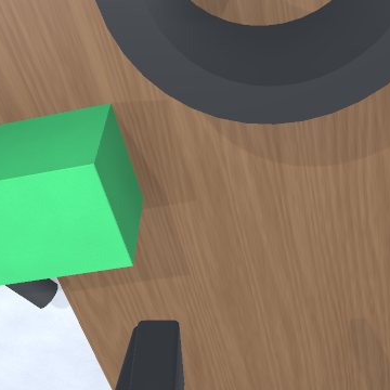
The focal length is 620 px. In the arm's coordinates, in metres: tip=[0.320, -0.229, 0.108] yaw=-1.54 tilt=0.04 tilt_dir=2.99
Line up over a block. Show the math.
Block: pixel (30, 199)
Spot straight below the gripper: (247, 3)
Gap right in the picture ≈ -0.079 m
Gap up in the picture ≈ -0.052 m
Picture right, in the arm's axes = (cos(yaw), sin(yaw)) = (cos(-1.54), sin(-1.54)) = (0.031, -1.000)
Picture up, in the arm's axes = (-sin(yaw), cos(yaw)) = (1.000, 0.031)
Move = gap right * picture right + gap up * picture up = -0.079 * (0.031, -1.000) + (-0.052) * (1.000, 0.031) = (-0.054, 0.077) m
Goal = tip + move = (0.320, -0.229) + (-0.054, 0.077) = (0.266, -0.152) m
Distance to move = sqrt((-0.054)^2 + 0.077^2) = 0.094 m
Lined up before moving (within 0.02 m)? 0.094 >= 0.02, so no
